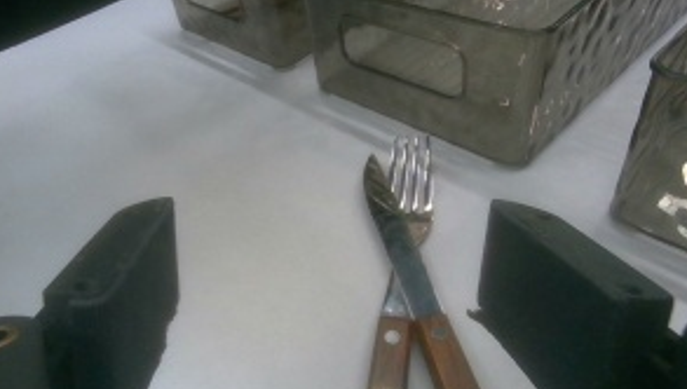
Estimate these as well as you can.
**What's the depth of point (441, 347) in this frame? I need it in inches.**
around 7.5 in

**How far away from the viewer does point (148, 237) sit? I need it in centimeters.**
around 7.9 cm

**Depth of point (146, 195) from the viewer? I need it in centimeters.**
around 28.9 cm

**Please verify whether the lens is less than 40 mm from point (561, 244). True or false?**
false

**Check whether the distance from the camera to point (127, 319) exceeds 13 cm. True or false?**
false

